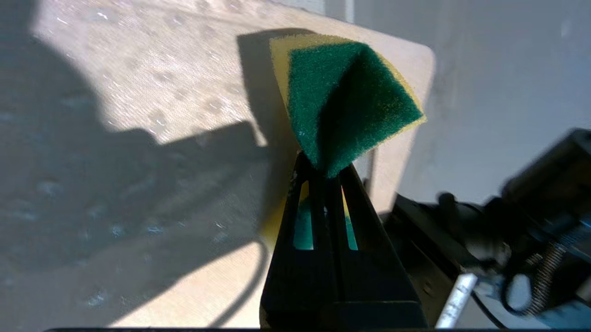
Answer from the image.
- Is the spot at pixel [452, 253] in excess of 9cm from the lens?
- Yes
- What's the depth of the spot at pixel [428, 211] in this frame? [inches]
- 8.4in
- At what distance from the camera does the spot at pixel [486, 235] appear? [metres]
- 0.209m
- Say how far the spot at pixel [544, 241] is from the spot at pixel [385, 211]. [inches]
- 4.2in
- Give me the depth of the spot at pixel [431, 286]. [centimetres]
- 17.9cm
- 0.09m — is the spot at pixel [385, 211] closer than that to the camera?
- No
